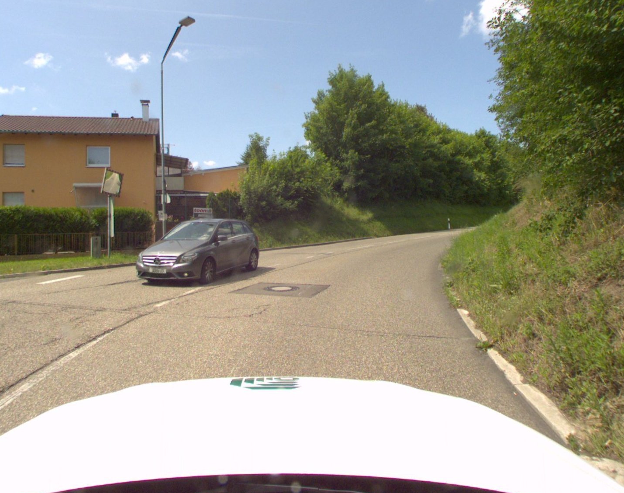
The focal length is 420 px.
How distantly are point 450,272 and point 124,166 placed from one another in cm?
2131

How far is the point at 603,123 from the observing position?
5185 mm

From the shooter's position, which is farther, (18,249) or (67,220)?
(67,220)

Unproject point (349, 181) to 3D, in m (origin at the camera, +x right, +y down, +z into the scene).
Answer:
(2.88, -5.47, 36.25)

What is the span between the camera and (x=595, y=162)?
5970 mm

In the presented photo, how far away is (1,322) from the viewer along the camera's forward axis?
5758 mm

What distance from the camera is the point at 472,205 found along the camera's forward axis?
56898mm

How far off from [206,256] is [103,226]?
364 inches

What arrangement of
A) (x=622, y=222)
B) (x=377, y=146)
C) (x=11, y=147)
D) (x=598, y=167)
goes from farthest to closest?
1. (x=377, y=146)
2. (x=11, y=147)
3. (x=598, y=167)
4. (x=622, y=222)

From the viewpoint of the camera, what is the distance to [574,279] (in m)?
4.57

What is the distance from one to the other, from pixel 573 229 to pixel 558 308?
5.64 feet

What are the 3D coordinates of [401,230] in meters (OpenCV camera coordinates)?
(7.25, -1.40, 36.91)

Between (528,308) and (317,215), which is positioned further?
(317,215)

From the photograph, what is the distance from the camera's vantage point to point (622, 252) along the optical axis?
439 cm

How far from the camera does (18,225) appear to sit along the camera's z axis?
47.5ft

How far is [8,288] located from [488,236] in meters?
11.3

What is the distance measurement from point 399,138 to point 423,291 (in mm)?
30249

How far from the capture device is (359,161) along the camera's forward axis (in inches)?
1451

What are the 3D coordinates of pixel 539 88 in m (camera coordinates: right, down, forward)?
(3.28, -2.30, 6.53)

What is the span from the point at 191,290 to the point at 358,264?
6122 millimetres

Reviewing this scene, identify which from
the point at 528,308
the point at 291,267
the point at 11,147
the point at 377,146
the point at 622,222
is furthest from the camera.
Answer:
the point at 377,146

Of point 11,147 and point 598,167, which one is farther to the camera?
point 11,147

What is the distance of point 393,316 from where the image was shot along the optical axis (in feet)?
21.4
